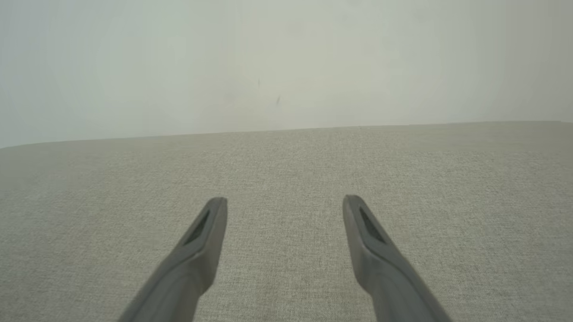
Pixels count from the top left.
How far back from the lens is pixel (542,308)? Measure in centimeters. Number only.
15.2
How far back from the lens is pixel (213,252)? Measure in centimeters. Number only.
9.0
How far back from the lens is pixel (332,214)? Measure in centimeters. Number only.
24.0
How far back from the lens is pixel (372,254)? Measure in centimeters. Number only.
8.0
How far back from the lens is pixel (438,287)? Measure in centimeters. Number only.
17.1
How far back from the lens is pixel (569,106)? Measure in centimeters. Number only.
51.6
